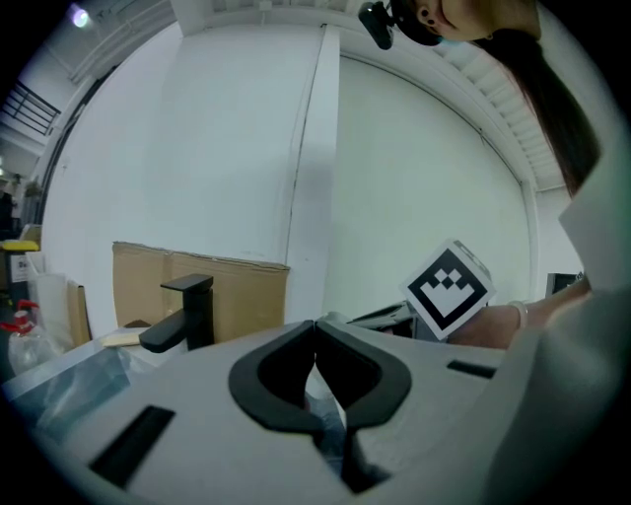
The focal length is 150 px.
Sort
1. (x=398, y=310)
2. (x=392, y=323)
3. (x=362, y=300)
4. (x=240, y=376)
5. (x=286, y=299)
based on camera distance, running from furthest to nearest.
(x=362, y=300) → (x=286, y=299) → (x=398, y=310) → (x=392, y=323) → (x=240, y=376)

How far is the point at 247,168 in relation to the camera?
355 millimetres

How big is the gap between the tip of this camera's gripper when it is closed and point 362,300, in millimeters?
560

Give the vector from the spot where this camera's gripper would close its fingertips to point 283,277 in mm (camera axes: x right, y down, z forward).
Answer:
(-79, 7, 215)

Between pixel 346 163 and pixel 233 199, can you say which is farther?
pixel 346 163

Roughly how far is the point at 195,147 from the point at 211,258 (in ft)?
1.186

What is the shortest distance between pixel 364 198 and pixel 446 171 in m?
0.764

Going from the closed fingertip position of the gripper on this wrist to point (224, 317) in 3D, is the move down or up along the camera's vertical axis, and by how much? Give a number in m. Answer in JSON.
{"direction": "down", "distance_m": 0.104}

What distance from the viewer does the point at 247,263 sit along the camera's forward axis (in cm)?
31.6

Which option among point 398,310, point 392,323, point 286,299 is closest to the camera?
point 392,323

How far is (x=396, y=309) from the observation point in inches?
7.05

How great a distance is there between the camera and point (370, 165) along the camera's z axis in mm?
647

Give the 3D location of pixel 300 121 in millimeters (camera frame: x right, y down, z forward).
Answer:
(-47, -405, 380)

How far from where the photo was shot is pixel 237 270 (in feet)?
1.023

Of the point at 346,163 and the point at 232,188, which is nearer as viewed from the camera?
the point at 232,188

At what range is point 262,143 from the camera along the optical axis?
0.362m

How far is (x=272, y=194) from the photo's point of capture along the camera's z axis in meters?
0.363

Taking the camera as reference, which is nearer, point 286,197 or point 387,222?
point 286,197

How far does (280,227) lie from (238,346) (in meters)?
0.318

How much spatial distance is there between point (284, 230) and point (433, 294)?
12.45 inches

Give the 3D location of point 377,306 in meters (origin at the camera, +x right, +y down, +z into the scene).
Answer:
(0.279, 0.252, 0.623)

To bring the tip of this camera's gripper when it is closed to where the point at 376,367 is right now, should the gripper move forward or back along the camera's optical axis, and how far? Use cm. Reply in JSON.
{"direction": "back", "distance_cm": 5.8}

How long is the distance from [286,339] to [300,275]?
0.867 feet

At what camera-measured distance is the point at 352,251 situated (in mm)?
611

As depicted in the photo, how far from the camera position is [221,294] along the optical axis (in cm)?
30.5

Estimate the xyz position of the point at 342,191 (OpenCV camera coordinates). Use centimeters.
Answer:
(11.8, -25.4, 61.3)

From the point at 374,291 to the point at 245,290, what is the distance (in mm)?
527
